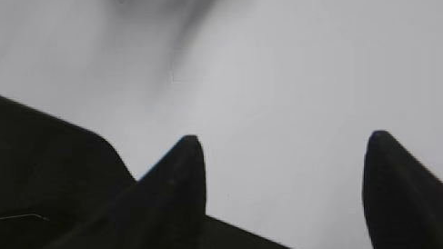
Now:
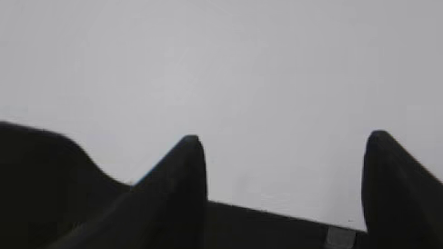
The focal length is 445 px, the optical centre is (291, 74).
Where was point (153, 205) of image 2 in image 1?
on the gripper
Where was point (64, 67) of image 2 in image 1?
[111, 70]
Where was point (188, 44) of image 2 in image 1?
[232, 67]
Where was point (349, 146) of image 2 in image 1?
hidden
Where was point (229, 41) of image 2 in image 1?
[272, 69]
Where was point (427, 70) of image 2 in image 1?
out of view
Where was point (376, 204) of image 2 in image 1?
on the gripper
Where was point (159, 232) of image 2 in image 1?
on the gripper
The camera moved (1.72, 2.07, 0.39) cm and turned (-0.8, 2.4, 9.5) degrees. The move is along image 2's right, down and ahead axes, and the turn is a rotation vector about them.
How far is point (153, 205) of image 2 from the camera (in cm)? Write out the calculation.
Same point in image 1: it moves with the camera, so can't triangulate
Depth by eye ≈ 8.3 cm
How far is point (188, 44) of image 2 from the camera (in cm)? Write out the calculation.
Same point in image 1: (232, 67)
Lens distortion: small
Corrected for the turn = (232, 67) rotated by (0.8, -2.4, -9.5) degrees = (212, 72)
Shift in y = 72 − 44 = 28 px
Pixels from centre = 72 − 74 = -2 px
Depth = (focal length × move down − pixels from centre × move ahead) ÷ shift = (445 × 2.07 − (-2) × 0.39) ÷ 28 = (921.15 − (-0.78)) ÷ 28 = 921.93 ÷ 28 = 32.9 cm
